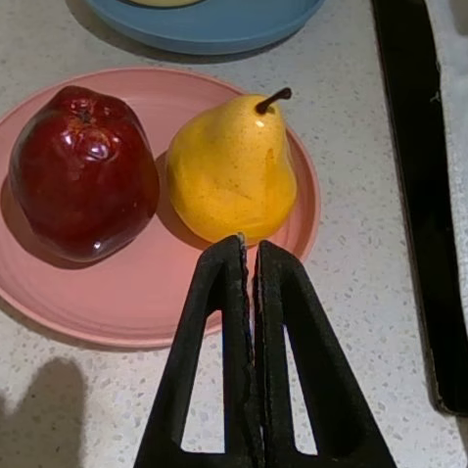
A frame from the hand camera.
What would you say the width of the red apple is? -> 7.4 centimetres
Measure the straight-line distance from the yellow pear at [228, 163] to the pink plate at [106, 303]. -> 9.5 centimetres
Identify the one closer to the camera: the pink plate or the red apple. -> the red apple
